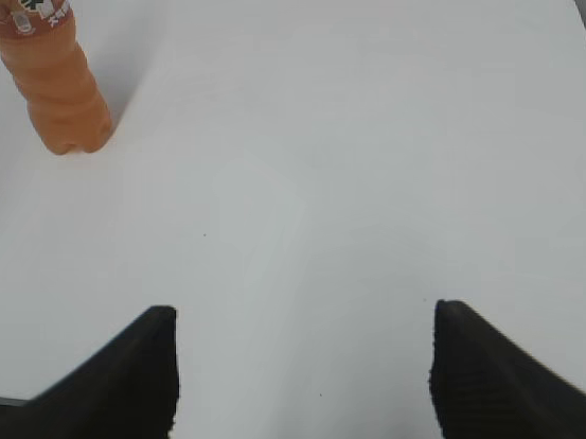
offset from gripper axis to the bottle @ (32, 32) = Left 16.6 centimeters and up 5.3 centimeters.
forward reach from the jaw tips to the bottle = 25.3 centimeters.
